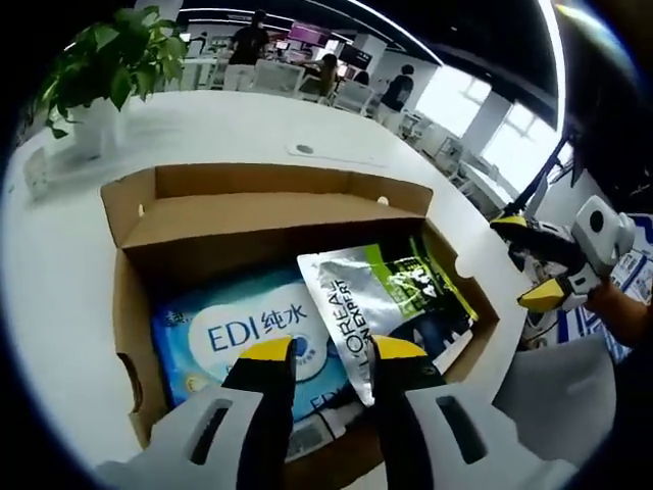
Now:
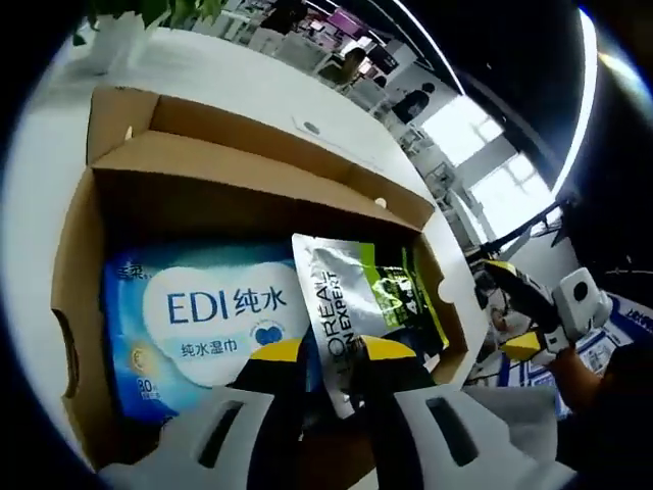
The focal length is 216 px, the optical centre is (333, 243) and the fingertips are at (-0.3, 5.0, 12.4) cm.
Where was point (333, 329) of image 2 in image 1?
[349, 328]
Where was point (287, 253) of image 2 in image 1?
[300, 273]
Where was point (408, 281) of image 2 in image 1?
[422, 267]
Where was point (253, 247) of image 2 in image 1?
[271, 274]
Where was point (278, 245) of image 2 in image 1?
[292, 267]
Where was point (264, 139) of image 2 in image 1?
[260, 177]
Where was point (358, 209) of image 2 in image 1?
[355, 217]
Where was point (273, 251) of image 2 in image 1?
[289, 274]
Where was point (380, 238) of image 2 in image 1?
[382, 236]
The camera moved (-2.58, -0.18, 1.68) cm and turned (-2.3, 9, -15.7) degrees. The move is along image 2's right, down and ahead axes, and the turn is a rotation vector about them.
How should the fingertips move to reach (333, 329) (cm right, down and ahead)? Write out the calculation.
Same point in image 1: (349, 328)
Lens distortion: small
With the camera's turn undone = (349, 328) rotated by (2.3, -9, 15.7) degrees = (293, 315)
Parallax in x = 293 − 333 = -40 px
Pixels from centre = 293 − 333 = -40 px
Depth = (focal length × move right − pixels from centre × move ahead) ÷ parallax = (216 × (-2.58) − (-40) × 1.68) ÷ (-40) = (-557.28 − (-67.2)) ÷ (-40) = -490.08 ÷ (-40) = 12.3 cm
Right of the camera ≈ 0.0 cm
Down from the camera ≈ 5.2 cm
From the fingertips = (right, down, depth) − fingertips = (0.0, 5.2, 12.3) − (-0.3, 5.0, 12.4) = (0.3, 0.2, -0.1) cm
Between the fingers? yes
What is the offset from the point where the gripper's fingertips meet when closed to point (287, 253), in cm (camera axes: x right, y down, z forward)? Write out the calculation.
Same point in image 1: (300, 273)
Lens distortion: small
With the camera's turn undone = (300, 273) rotated by (2.3, -9, 15.7) degrees = (259, 250)
Parallax in x = 259 − 287 = -28 px
Pixels from centre = 259 − 333 = -74 px
Depth = (focal length × move right − pixels from centre × move ahead) ÷ parallax = (216 × (-2.58) − (-74) × 1.68) ÷ (-28) = (-557.28 − (-124.32)) ÷ (-28) = -432.96 ÷ (-28) = 15.5 cm
Right of the camera = (x − centre x) × depth ÷ focal length = (287 − 333) × 15.5 ÷ 216 = -3.3 cm
Down from the camera = (y − centre y) × depth ÷ focal length = (253 − 243) × 15.5 ÷ 216 = 0.7 cm
From the fingertips = (right, down, depth) − fingertips = (-3.3, 0.7, 15.5) − (-0.3, 5.0, 12.4) = (-3.0, -4.3, 3.1) cm
Between the fingers? no
